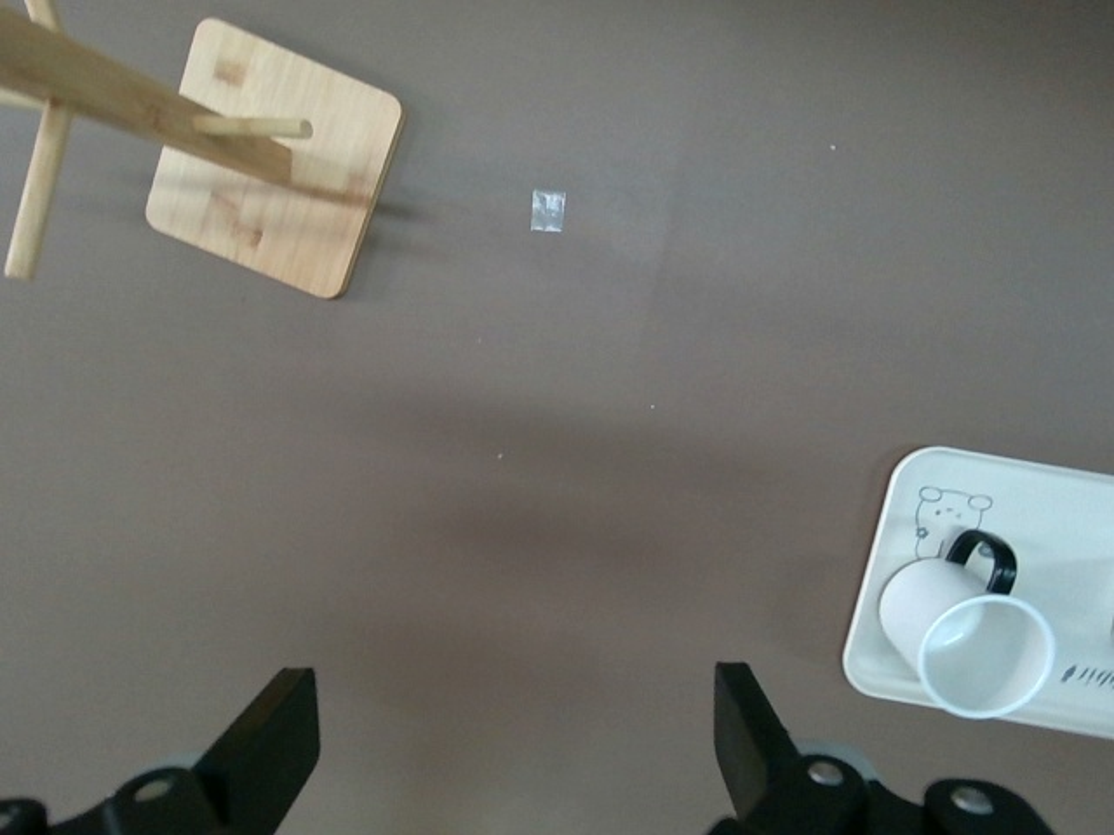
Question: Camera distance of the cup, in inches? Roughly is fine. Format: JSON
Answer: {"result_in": 21}

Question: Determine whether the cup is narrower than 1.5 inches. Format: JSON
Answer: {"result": false}

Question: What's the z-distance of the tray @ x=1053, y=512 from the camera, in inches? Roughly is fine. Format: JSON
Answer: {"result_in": 21}

